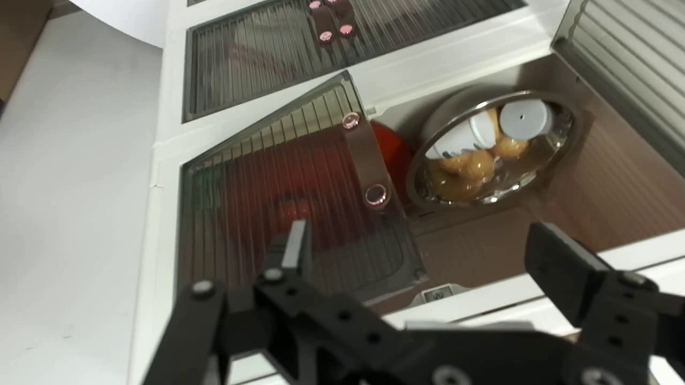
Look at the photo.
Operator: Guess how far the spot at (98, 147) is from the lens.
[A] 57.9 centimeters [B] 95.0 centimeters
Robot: [B]
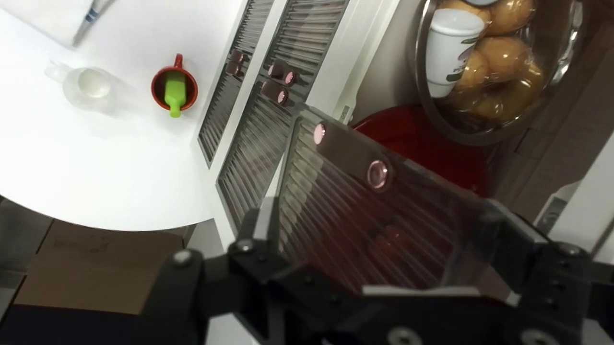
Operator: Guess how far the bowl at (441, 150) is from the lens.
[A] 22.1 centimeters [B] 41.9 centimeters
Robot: [B]
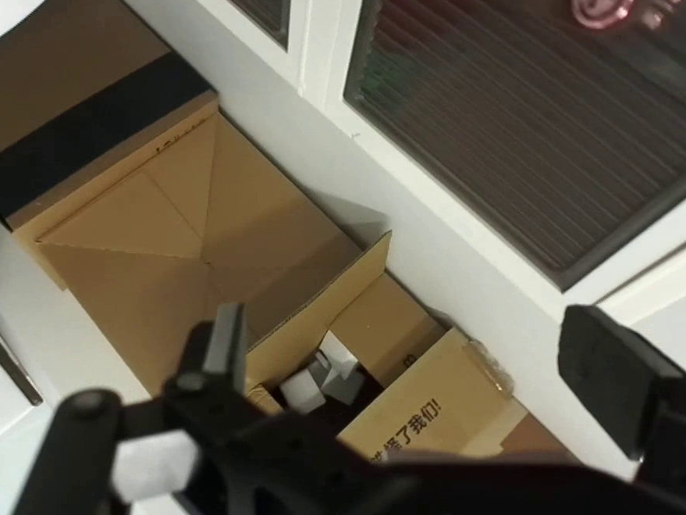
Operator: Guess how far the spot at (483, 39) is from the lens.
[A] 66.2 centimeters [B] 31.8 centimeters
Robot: [B]
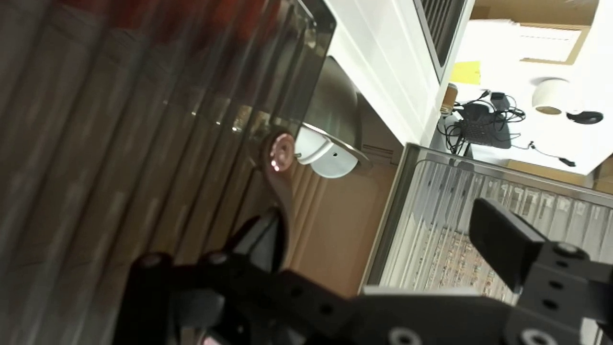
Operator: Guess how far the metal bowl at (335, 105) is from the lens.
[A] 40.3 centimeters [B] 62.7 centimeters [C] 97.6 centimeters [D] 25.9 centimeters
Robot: [D]
